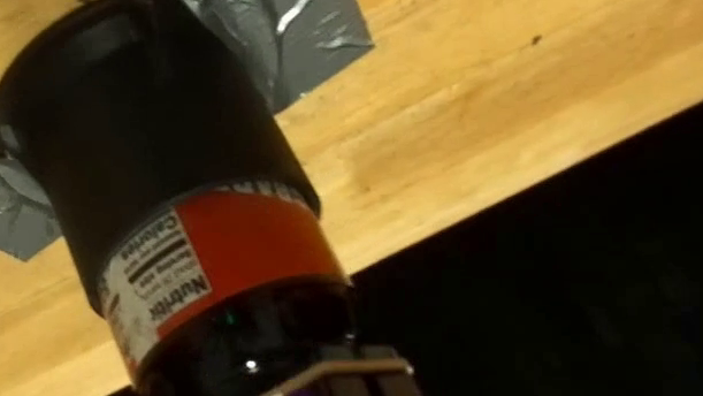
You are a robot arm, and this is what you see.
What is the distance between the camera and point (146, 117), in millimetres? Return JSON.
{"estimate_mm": 246}

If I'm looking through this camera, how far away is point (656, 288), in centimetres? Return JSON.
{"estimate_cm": 92.3}

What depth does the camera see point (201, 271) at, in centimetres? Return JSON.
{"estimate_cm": 22.4}

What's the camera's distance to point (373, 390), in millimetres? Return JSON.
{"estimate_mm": 155}

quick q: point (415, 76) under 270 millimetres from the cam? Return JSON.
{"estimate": false}

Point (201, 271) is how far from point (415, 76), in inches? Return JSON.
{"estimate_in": 7.1}

